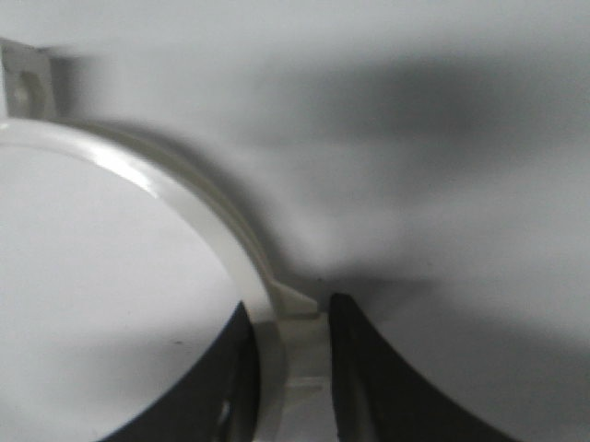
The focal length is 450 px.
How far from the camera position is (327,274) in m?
0.12

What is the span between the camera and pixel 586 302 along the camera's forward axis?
12.1 cm

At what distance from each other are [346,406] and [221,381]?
2.2 cm

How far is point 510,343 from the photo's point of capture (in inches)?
4.89

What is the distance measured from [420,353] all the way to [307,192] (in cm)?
5.4

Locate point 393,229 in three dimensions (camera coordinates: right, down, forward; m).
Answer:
(0.027, 0.005, 0.121)

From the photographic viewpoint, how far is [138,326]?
12.7 cm

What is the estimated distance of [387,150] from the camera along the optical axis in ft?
0.39

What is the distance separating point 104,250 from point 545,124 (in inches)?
4.69

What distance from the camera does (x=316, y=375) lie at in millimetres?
110

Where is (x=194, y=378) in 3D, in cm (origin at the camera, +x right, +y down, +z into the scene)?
(-1.7, 2.9, 7.9)

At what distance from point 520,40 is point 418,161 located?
3.8 centimetres

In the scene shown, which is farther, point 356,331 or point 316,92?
point 316,92

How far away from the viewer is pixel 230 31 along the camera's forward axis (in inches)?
4.56

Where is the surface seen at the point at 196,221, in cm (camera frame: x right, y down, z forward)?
(-2.2, 0.3, 10.3)

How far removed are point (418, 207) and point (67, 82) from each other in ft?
0.32

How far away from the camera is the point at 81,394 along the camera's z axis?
0.13 metres

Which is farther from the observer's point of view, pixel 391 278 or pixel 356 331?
pixel 391 278

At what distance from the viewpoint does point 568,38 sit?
112mm

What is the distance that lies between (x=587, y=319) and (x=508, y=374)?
2.5 cm
